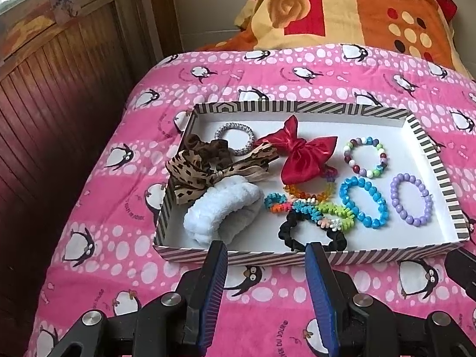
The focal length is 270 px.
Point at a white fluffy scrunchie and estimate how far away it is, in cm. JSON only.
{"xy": [222, 211], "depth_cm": 24.5}
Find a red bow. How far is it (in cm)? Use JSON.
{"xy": [305, 154], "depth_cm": 30.9}
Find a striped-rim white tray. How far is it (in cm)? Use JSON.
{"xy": [438, 176], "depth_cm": 29.3}
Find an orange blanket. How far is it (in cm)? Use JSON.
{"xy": [355, 6], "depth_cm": 48.1}
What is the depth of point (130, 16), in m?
0.520
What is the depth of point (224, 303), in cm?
23.4
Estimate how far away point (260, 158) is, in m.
0.307
